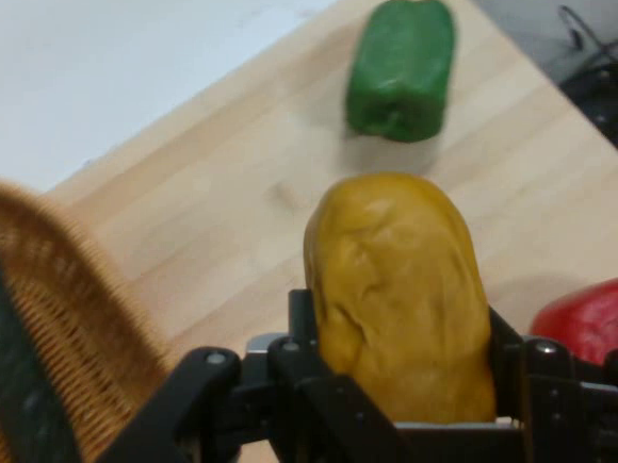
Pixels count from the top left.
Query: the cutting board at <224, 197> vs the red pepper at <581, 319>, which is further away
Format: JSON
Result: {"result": "cutting board"}
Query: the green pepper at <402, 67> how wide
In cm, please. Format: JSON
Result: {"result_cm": 5.9}
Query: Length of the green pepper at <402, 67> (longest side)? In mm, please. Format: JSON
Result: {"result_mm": 87}
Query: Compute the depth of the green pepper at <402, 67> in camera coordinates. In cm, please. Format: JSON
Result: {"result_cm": 38.1}
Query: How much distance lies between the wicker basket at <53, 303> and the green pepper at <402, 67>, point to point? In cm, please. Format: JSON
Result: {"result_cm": 26.2}
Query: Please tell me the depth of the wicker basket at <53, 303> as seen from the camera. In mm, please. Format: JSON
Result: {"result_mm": 413}
